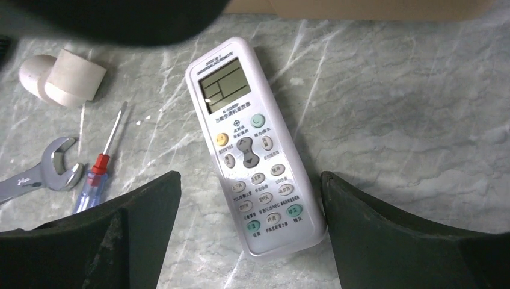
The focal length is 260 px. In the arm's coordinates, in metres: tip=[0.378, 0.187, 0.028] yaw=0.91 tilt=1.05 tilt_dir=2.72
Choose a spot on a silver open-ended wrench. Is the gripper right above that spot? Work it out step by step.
Silver open-ended wrench: pixel (36, 174)
Going straight down, the gripper lands at: (249, 176)
Offset right in the image ≈ -0.222 m
Offset up in the image ≈ 0.002 m
Image right, in the arm's axes = (cos(yaw), sin(yaw)) = (cos(0.91), sin(0.91)) = (0.614, 0.790)
Image up, in the arm's axes = (-sin(yaw), cos(yaw)) = (-0.790, 0.614)
Move = offset right × image right + offset up × image up = -0.222 × (0.614, 0.790) + 0.002 × (-0.790, 0.614) = (-0.138, -0.174) m
New position = tip + move = (0.378, 0.187) + (-0.138, -0.174) = (0.240, 0.013) m
Length of the move = √((-0.138)² + (-0.174)²) = 0.222 m
Lined up (within 0.02 m)? 0.222 ≥ 0.02, so no
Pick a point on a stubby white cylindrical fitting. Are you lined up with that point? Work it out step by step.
Stubby white cylindrical fitting: pixel (66, 79)
Going straight down, the gripper lands at: (249, 176)
Offset right in the image ≈ -0.153 m
Offset up in the image ≈ 0.076 m
Image right, in the arm's axes = (cos(yaw), sin(yaw)) = (cos(0.91), sin(0.91)) = (0.614, 0.790)
Image up, in the arm's axes = (-sin(yaw), cos(yaw)) = (-0.790, 0.614)
Move = offset right × image right + offset up × image up = -0.153 × (0.614, 0.790) + 0.076 × (-0.790, 0.614) = (-0.154, -0.074) m
New position = tip + move = (0.378, 0.187) + (-0.154, -0.074) = (0.224, 0.113) m
Length of the move = √((-0.154)² + (-0.074)²) = 0.171 m
Lined up (within 0.02 m)? 0.171 ≥ 0.02, so no
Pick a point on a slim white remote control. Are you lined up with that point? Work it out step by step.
Slim white remote control: pixel (252, 145)
Going straight down, the gripper lands at: (249, 176)
Offset right in the image ≈ 0.002 m
Offset up in the image ≈ 0.017 m
Image right, in the arm's axes = (cos(yaw), sin(yaw)) = (cos(0.91), sin(0.91)) = (0.614, 0.790)
Image up, in the arm's axes = (-sin(yaw), cos(yaw)) = (-0.790, 0.614)
Move = offset right × image right + offset up × image up = 0.002 × (0.614, 0.790) + 0.017 × (-0.790, 0.614) = (-0.012, 0.012) m
New position = tip + move = (0.378, 0.187) + (-0.012, 0.012) = (0.366, 0.199) m
Length of the move = √((-0.012)² + 0.012²) = 0.017 m
Lined up (within 0.02 m)? 0.017 < 0.02, so yes
